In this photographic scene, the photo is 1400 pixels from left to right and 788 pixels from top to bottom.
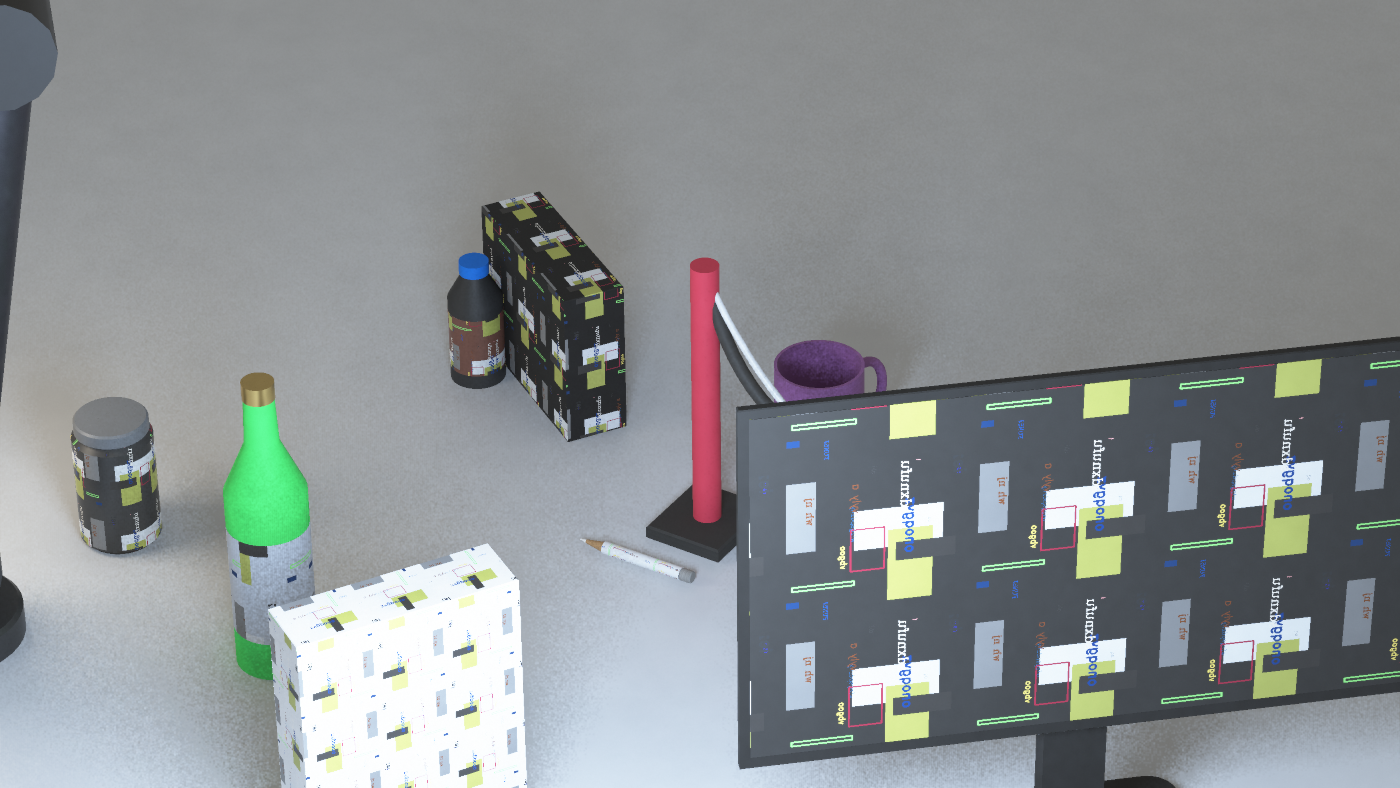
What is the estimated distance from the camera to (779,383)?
437.9 cm

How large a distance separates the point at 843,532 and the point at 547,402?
0.85 metres

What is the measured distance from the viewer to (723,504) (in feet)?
14.29

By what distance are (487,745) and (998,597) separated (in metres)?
0.45

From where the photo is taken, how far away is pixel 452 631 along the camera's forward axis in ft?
12.34

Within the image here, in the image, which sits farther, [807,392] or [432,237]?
[432,237]

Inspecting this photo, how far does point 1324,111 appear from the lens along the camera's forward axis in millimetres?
4995

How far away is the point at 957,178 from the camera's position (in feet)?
16.02

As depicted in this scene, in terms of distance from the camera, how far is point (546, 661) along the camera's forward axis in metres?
4.17

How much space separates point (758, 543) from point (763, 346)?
938mm

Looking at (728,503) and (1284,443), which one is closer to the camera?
(1284,443)

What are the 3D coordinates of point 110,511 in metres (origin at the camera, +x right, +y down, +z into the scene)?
(-0.554, 0.110, 4.288)

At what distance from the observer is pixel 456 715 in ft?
12.50

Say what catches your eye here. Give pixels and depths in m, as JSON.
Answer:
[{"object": "bottle", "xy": [264, 528], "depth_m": 4.062}]

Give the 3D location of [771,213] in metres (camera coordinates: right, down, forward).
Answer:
(0.076, -0.191, 4.828)

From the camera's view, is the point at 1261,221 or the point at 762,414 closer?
the point at 762,414

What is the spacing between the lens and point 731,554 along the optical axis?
431.2cm

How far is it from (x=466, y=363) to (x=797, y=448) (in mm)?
948
